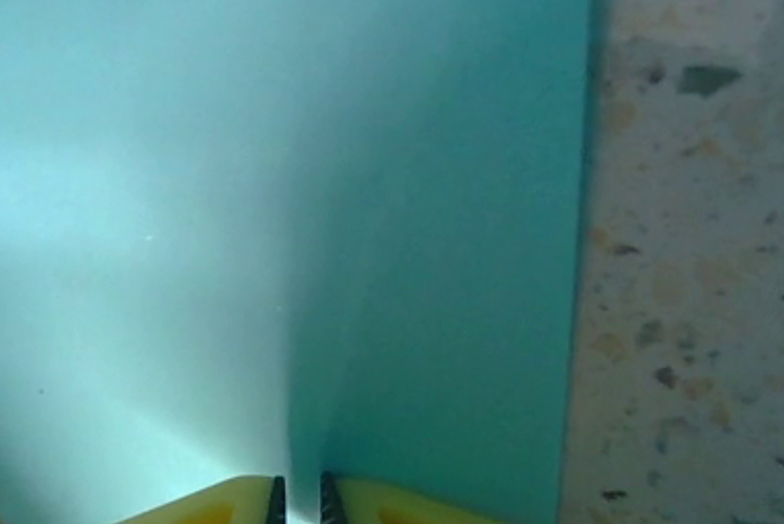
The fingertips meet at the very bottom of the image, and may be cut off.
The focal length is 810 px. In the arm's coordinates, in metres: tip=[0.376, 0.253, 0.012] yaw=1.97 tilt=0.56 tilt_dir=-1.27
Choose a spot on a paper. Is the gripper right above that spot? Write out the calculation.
Paper: pixel (249, 188)
Going straight down, the gripper lands at: (318, 498)
Error right in the image ~ -0.007 m
Error up in the image ~ 0.039 m
Image right, in the arm's axes = (cos(yaw), sin(yaw)) = (cos(1.97), sin(1.97)) = (-0.389, 0.921)
Image up, in the arm's axes = (-sin(yaw), cos(yaw)) = (-0.921, -0.389)
Move = error right * image right + error up * image up = -0.007 * (-0.389, 0.921) + 0.039 * (-0.921, -0.389) = (-0.033, -0.022) m
New position = tip + move = (0.376, 0.253) + (-0.033, -0.022) = (0.343, 0.231) m
Distance to move = sqrt((-0.033)**2 + (-0.022)**2) = 0.040 m
Lined up (within 0.02 m)? 0.040 >= 0.02, so no
